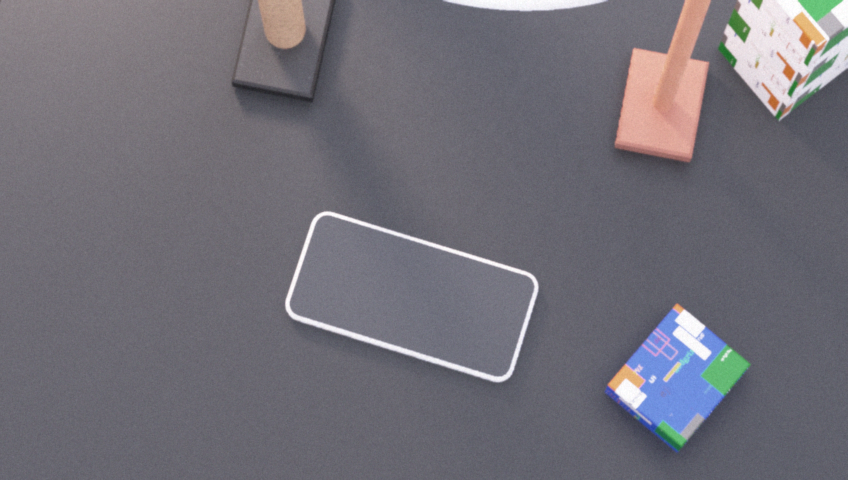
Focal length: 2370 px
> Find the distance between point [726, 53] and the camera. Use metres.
1.61 metres
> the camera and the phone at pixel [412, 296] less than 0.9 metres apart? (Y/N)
N
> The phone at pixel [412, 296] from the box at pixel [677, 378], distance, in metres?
0.18 metres
